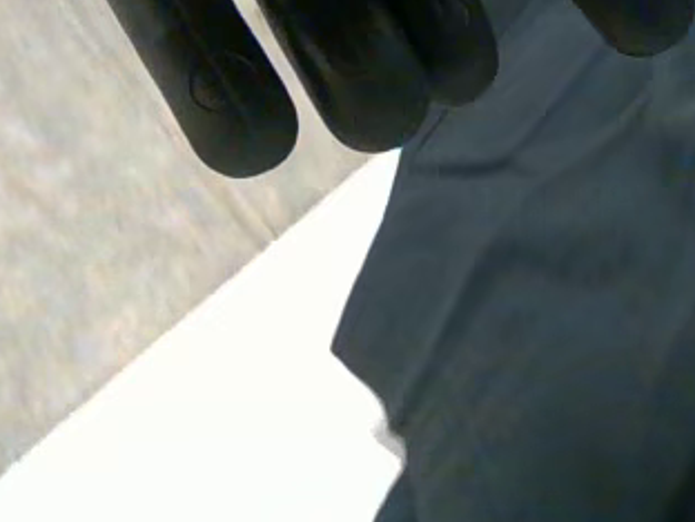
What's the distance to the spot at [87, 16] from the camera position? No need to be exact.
~618 millimetres
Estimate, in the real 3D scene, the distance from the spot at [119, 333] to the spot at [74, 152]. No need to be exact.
~135 millimetres
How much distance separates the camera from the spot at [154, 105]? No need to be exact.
~652 millimetres
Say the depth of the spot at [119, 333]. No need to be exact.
~672 millimetres
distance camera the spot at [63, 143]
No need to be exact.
~629 millimetres
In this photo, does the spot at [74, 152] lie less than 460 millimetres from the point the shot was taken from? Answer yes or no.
no
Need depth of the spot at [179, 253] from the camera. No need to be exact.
~682 millimetres
